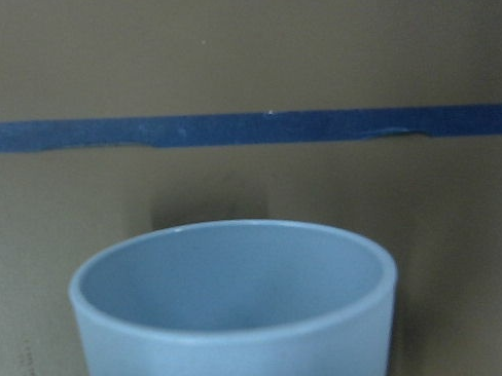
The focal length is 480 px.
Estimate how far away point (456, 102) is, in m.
0.15
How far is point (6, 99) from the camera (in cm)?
14.7
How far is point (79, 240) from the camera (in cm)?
15.6
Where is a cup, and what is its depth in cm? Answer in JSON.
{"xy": [235, 336], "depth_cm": 9.1}
